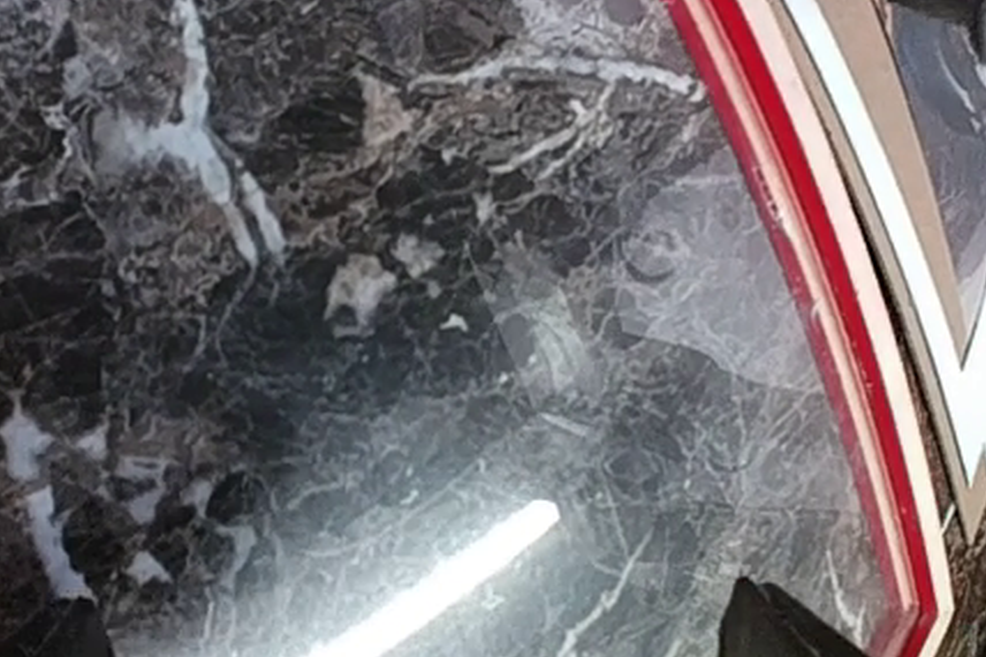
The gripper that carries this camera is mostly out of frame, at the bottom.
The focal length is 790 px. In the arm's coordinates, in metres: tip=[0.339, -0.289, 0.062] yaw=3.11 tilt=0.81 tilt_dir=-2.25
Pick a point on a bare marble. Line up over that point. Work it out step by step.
Bare marble: at (217, 194)
Going straight down, the gripper lands at: (279, 575)
Gap right in the image ≈ -0.012 m
Gap up in the image ≈ 0.067 m
Image right, in the arm's axes = (cos(yaw), sin(yaw)) = (cos(3.11), sin(3.11)) = (-1.000, 0.032)
Image up, in the arm's axes = (-sin(yaw), cos(yaw)) = (-0.032, -1.000)
Move = gap right × image right + gap up × image up = -0.012 × (-1.000, 0.032) + 0.067 × (-0.032, -1.000) = (0.010, -0.067) m
Goal = tip + move = (0.339, -0.289) + (0.010, -0.067) = (0.349, -0.356) m
Length of the move = √(0.010² + (-0.067)²) = 0.068 m
Lined up before the move (within 0.02 m)? 0.068 ≥ 0.02, so no
